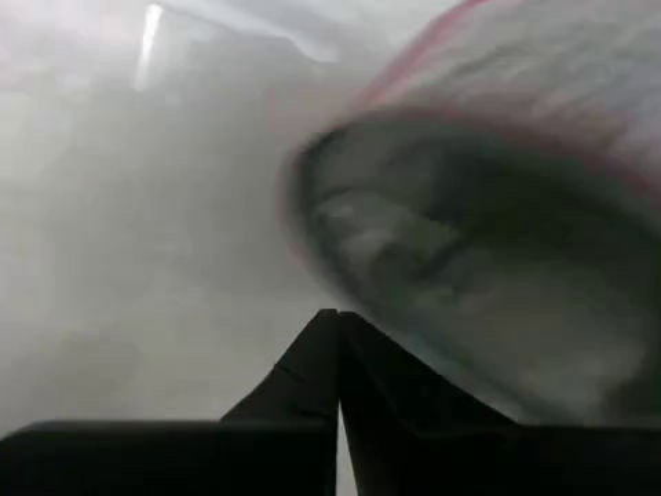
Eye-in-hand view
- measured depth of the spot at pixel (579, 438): 1.4 inches
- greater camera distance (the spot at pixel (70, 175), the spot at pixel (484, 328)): the spot at pixel (484, 328)
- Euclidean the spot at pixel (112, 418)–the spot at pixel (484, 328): 4.4 inches
